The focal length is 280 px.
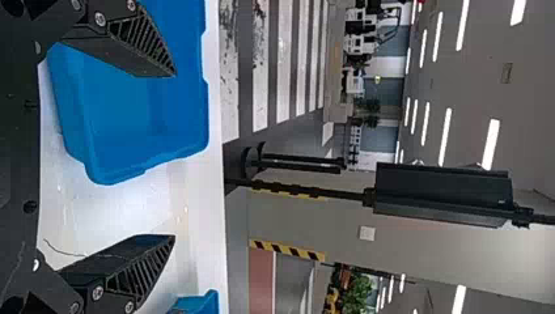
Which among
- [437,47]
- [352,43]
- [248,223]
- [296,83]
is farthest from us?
[352,43]

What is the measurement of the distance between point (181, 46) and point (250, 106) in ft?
7.431

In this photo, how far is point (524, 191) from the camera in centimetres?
270.4

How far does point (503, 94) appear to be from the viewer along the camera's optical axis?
358.2 centimetres

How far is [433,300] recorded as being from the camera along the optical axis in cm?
534.2

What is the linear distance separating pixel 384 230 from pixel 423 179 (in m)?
0.961

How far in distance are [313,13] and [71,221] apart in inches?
202.71

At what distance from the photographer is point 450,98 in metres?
5.818

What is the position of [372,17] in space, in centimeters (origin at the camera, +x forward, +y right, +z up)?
(892.0, 299.6, 439.5)

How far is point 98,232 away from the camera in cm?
40.2

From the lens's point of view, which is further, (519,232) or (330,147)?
(330,147)

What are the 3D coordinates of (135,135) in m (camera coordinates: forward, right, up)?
(0.452, -0.228, 0.033)

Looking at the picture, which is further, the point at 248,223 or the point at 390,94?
the point at 390,94

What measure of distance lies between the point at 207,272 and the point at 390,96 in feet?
44.295

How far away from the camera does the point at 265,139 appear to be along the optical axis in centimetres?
319.4

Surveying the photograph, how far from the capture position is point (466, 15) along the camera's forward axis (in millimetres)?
5316

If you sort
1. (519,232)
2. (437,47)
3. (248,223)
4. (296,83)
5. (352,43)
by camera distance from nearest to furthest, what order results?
1. (519,232)
2. (248,223)
3. (296,83)
4. (437,47)
5. (352,43)

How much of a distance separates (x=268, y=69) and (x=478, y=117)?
3.421 meters

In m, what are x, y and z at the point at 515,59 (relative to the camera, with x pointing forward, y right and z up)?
(3.380, 2.859, 1.165)

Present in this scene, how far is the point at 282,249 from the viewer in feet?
9.318

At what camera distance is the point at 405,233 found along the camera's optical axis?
2.421 m

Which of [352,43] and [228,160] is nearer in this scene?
[228,160]

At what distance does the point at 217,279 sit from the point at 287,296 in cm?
453.7
